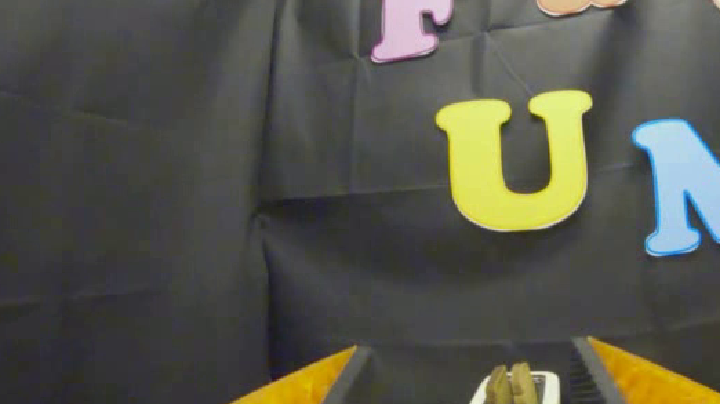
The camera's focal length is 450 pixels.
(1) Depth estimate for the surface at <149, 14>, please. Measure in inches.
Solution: roughly 36.7 inches
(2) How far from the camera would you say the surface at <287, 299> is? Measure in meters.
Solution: roughly 1.192 meters
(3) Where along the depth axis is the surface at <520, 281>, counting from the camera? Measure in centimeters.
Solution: roughly 89.7 centimeters
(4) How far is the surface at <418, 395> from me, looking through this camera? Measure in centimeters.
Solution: roughly 98.8 centimeters
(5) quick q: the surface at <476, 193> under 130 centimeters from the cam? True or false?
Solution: true
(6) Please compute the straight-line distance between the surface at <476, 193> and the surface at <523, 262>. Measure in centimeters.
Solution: roughly 20.5 centimeters
